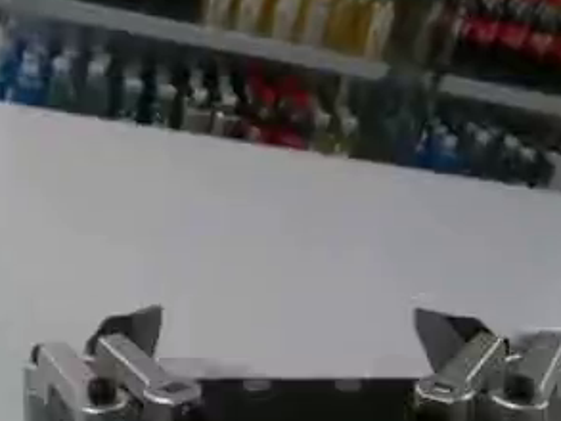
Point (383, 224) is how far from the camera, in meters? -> Roughly 0.554 m
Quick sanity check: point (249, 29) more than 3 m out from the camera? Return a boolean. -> False
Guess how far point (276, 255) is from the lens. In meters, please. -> Roughly 0.468 m
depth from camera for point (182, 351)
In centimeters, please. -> Roughly 35.4 cm
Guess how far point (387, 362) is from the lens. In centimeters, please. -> Roughly 39.3 cm
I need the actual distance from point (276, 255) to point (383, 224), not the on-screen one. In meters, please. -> Roughly 0.127 m
